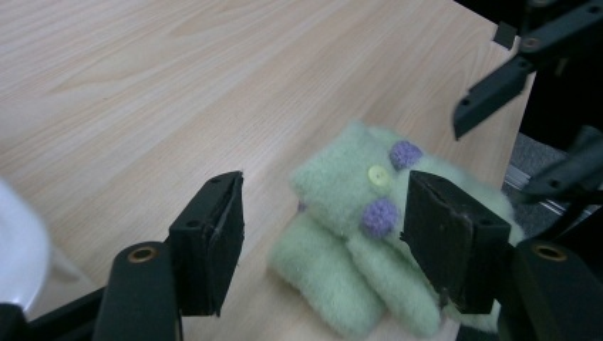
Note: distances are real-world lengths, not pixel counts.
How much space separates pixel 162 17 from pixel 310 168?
18.4cm

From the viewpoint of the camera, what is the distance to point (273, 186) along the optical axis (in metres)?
0.181

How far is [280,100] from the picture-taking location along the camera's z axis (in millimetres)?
217

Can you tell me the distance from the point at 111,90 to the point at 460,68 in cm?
28.7

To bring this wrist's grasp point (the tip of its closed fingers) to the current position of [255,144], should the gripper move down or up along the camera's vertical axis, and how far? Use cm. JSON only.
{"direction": "up", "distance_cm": 2.4}

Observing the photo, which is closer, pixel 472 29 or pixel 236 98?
pixel 236 98

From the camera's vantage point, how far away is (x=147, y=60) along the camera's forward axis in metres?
0.208

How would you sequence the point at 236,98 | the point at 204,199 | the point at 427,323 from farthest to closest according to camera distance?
the point at 236,98, the point at 427,323, the point at 204,199

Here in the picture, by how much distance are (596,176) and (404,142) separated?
3.02 inches

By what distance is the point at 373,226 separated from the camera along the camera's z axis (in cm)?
13.4

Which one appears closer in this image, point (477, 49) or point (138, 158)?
point (138, 158)

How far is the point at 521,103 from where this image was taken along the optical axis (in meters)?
0.281

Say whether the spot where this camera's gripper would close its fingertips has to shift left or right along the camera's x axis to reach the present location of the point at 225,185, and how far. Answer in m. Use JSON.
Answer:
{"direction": "left", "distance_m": 0.031}

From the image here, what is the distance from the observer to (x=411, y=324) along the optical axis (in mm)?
136

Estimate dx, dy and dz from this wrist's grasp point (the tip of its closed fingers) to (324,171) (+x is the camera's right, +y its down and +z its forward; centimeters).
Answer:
(0.1, -0.7, 2.8)

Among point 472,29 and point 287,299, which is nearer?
point 287,299

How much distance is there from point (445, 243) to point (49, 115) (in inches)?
8.15

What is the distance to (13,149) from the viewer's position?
15.7 cm

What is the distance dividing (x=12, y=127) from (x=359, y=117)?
20.6 cm

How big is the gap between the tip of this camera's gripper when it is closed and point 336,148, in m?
0.039

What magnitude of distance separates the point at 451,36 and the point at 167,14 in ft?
0.889

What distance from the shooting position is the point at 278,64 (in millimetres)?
236

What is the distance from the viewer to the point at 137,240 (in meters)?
0.148

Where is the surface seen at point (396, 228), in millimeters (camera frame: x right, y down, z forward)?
(41, 25, 133)

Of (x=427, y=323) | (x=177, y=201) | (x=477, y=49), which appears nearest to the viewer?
(x=427, y=323)

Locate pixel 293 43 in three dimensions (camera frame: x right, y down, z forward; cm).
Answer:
(-0.7, -10.5, 25.3)

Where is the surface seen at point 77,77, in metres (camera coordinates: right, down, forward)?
(-0.138, -0.058, 0.189)
